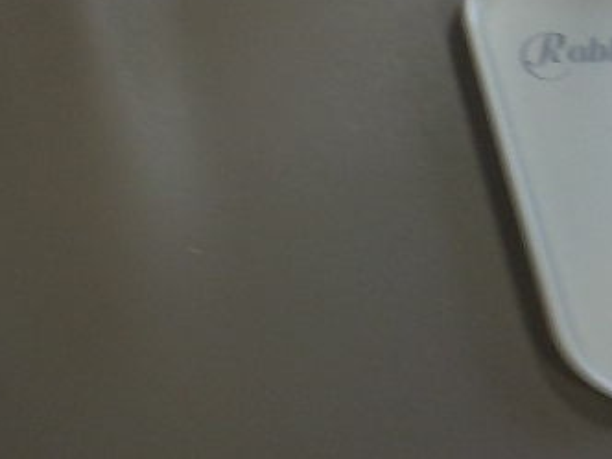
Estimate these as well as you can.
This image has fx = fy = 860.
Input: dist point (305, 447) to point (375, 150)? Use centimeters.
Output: Estimated: 14.0 centimeters.
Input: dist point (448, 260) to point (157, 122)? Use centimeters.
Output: Estimated: 14.7 centimeters.
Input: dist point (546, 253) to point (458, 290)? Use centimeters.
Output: Estimated: 4.6 centimeters.
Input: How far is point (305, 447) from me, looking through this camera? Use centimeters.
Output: 35.3 centimeters, roughly.
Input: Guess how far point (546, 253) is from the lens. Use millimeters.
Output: 400 millimeters, roughly.
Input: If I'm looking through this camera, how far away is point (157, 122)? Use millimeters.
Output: The depth is 394 millimeters.
